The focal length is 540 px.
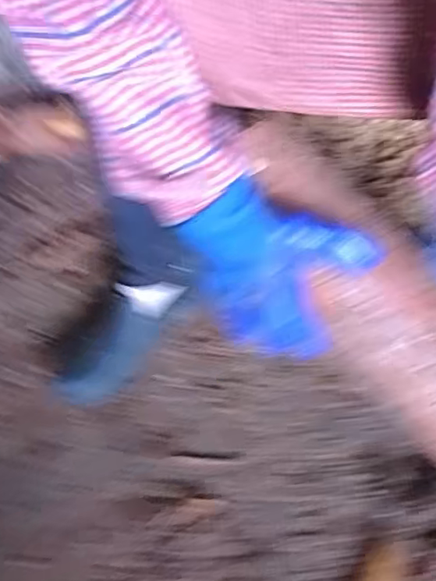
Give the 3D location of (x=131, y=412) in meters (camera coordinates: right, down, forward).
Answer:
(-0.095, 0.142, 0.659)

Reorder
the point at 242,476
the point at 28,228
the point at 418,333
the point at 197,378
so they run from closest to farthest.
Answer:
the point at 418,333, the point at 242,476, the point at 197,378, the point at 28,228

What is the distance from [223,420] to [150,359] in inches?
4.87

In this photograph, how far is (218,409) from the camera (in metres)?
0.642

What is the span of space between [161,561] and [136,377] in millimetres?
212

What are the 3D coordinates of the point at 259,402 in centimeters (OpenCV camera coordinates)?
(5.2, 13.1, 63.9)

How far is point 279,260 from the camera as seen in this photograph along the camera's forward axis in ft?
1.303

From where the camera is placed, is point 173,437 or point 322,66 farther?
point 173,437

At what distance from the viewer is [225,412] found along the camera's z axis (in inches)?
25.12

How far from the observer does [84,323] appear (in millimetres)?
739

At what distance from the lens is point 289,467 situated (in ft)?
1.901

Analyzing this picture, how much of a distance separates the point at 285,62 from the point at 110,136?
16.7 cm

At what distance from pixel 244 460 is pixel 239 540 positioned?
0.269 ft

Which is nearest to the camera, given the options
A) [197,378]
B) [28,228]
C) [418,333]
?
[418,333]

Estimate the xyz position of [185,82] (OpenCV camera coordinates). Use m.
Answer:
(-0.020, -0.139, 0.361)

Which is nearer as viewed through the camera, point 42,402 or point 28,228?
point 42,402

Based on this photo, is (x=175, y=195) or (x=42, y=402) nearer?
(x=175, y=195)

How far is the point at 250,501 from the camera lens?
0.553m

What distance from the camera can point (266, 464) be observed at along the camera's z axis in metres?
0.584

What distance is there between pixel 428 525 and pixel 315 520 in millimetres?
110

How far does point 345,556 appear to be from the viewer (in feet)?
1.663

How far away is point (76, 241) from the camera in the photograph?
34.06 inches

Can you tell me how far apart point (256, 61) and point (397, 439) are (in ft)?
1.370
